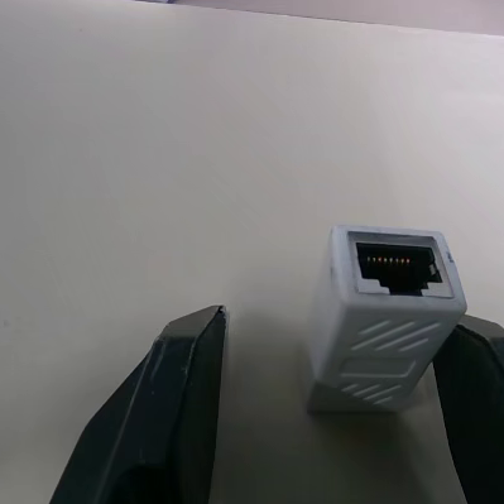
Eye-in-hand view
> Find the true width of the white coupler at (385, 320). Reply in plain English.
I'd put it at 24 mm.
